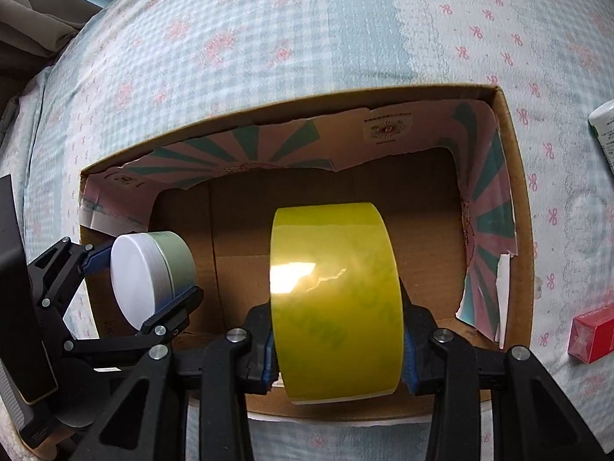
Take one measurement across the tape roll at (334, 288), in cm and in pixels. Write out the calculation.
Physical size: about 4.4 cm
Edges: (270, 307), (402, 298)
Size in pixels = sqrt((402 - 270)^2 + (307 - 298)^2) = 132 px
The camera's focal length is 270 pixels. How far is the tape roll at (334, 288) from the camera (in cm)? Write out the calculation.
Distance = focal length * physical size / size in pixels = 270 * 4.4 / 132 = 9.0 cm
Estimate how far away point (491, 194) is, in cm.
13.1
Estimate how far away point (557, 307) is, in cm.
18.0
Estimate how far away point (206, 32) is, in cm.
24.2
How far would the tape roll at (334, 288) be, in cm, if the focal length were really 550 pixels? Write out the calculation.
Distance = focal length * physical size / size in pixels = 550 * 4.4 / 132 = 18.3 cm
